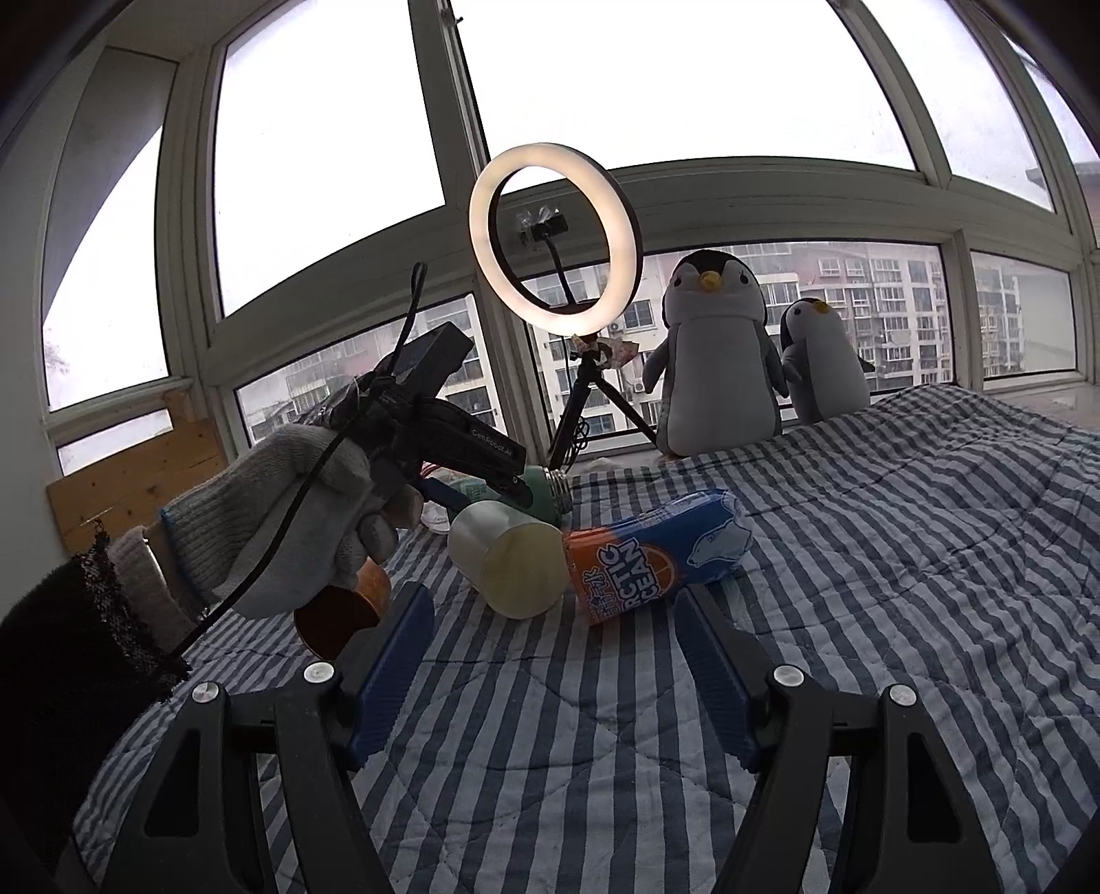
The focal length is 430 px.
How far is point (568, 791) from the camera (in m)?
0.160
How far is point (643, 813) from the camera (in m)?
0.139
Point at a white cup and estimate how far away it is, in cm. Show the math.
Location: (509, 553)
Edges: (473, 585), (549, 524)
Apparent size = sqrt((549 - 473)^2 + (585 - 524)^2) = 97 px
Real size: about 7.0 cm
Depth = focal length * real size / apparent size = 430 * 7.0 / 97 = 31.0 cm
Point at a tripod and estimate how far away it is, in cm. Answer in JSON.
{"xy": [590, 373], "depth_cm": 55.9}
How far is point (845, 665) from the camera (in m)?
0.176
